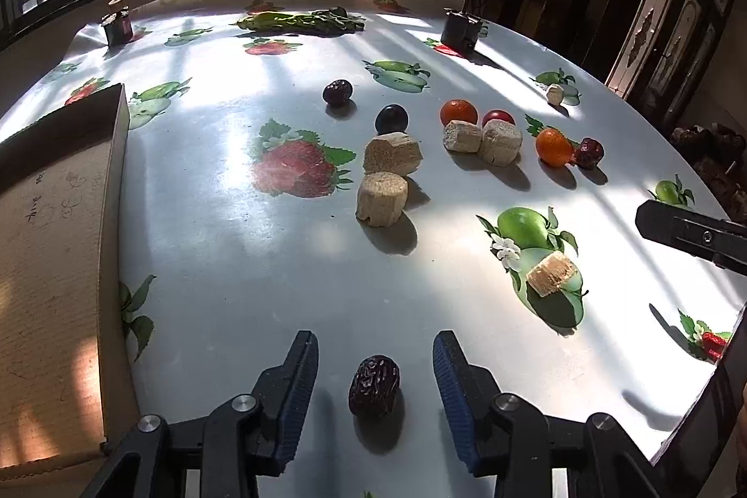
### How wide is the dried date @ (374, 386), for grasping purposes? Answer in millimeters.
It's about 18 millimeters across.

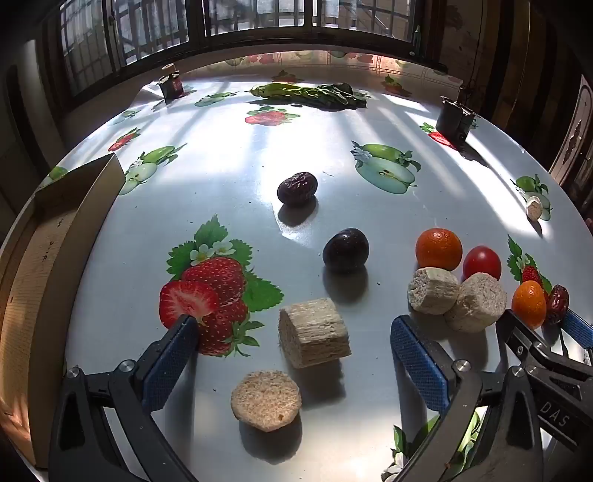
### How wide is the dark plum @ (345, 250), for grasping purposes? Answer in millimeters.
It's about 26 millimeters across.

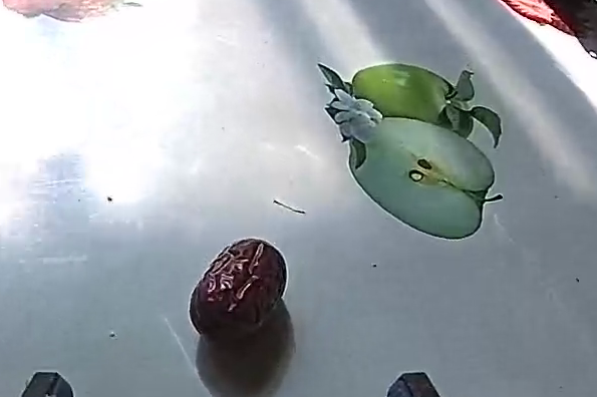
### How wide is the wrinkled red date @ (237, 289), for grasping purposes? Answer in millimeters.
It's about 22 millimeters across.

